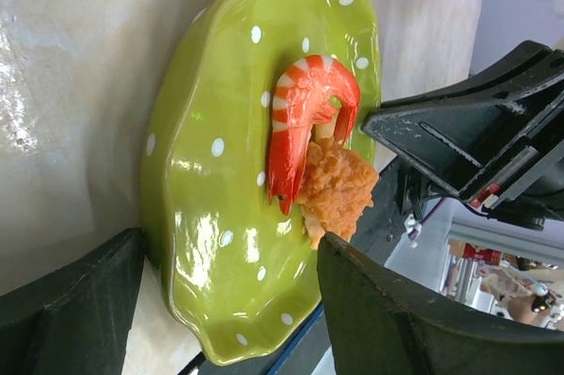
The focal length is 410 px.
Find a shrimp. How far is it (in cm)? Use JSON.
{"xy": [317, 80], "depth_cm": 18.4}
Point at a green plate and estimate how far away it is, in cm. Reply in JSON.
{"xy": [233, 257], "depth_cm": 18.8}
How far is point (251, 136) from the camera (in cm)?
18.0
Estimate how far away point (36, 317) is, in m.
0.07
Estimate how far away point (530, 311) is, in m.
1.32
